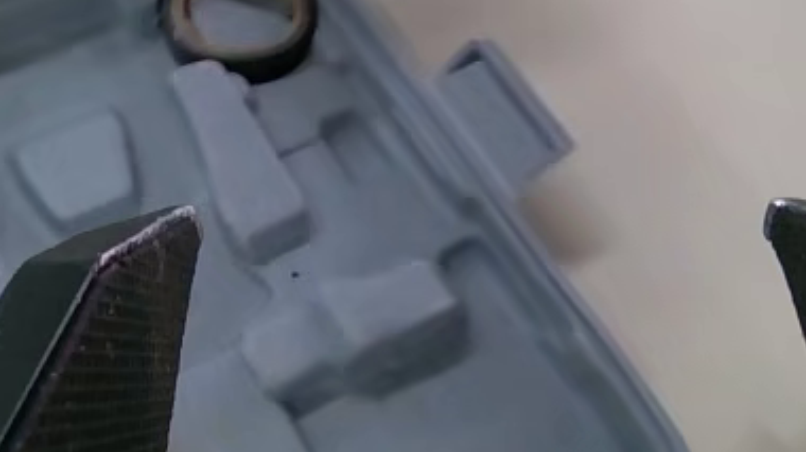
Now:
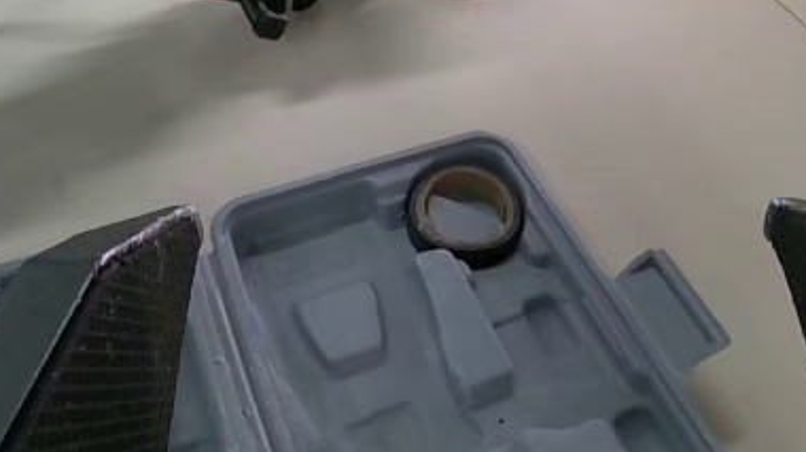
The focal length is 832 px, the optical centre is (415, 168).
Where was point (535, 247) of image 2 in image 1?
[332, 50]
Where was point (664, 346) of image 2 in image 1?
[496, 160]
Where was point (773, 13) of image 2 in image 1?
out of view
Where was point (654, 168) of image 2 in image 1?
out of view
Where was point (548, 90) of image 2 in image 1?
out of view
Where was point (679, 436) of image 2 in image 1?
[517, 267]
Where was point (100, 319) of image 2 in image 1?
on the gripper
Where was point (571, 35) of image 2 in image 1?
out of view
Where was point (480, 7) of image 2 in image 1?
out of view
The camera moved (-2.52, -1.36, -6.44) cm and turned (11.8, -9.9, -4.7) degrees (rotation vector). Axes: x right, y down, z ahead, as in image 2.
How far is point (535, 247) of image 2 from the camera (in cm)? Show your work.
In image 1: (332, 50)
Lens distortion: small
With the camera's turn undone = (332, 50) rotated by (-11.8, 9.9, 4.7) degrees = (479, 222)
Parallax in x = 479 - 535 = -56 px
Pixels from centre = 479 - 415 = 64 px
Depth = (focal length * move right - pixels from centre * move ahead) / parallax = (832 * (-2.52) - 64 * (-6.44)) / (-56) = (-2096.64 - (-412.16)) / (-56) = -1684.48 / (-56) = 30.1 cm
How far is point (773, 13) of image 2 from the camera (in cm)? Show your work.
In image 1: out of view, so can't triangulate
Estimated depth ~ 42.0 cm
